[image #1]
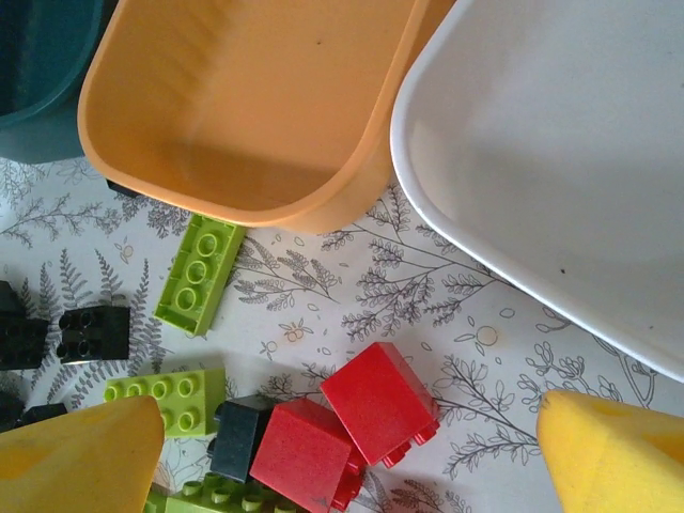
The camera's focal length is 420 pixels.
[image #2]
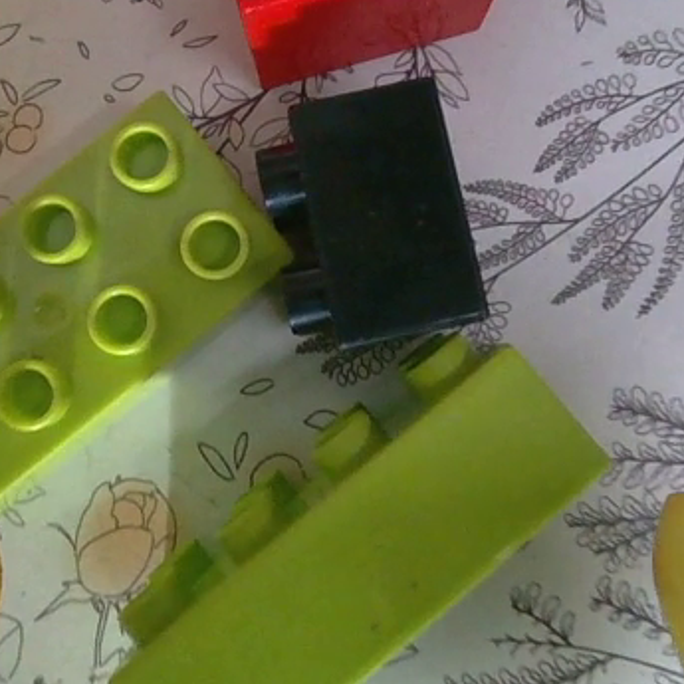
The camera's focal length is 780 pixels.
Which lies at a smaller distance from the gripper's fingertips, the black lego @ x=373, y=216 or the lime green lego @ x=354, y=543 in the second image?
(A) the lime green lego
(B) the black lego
(A)
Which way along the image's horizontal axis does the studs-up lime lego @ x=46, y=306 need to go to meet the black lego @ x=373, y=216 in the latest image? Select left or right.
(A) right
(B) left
(A)
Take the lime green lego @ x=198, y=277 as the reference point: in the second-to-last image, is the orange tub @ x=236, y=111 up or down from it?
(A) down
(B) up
(B)
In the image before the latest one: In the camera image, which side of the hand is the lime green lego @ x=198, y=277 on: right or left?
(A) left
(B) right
(A)
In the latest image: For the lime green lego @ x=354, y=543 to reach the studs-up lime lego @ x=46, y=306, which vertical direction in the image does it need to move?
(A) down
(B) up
(B)
